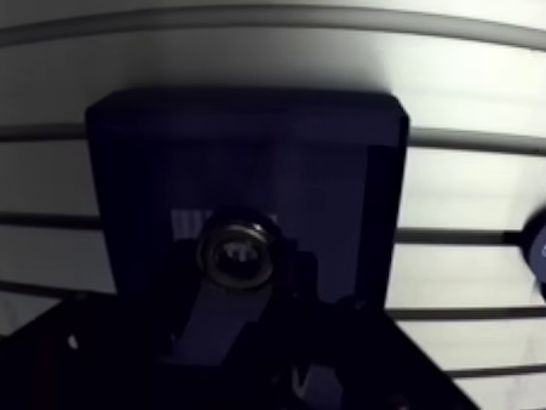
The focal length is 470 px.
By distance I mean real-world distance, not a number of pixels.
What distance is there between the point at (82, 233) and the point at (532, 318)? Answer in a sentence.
The point at (532, 318) lies at a distance from the point at (82, 233) of about 25.8 cm.
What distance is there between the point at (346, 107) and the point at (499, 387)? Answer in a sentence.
The point at (499, 387) lies at a distance from the point at (346, 107) of about 22.0 cm.
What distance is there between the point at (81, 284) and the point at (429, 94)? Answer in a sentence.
The point at (429, 94) lies at a distance from the point at (81, 284) of about 21.1 cm.
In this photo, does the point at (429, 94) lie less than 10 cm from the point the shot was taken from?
No.
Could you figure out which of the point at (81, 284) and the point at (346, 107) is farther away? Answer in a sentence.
Looking at the point at (81, 284) and the point at (346, 107), the one further back is the point at (81, 284).
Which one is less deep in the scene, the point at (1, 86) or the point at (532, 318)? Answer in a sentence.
Depth-wise, of the point at (1, 86) and the point at (532, 318), the nearer is the point at (1, 86).
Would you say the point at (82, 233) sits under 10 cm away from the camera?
No.
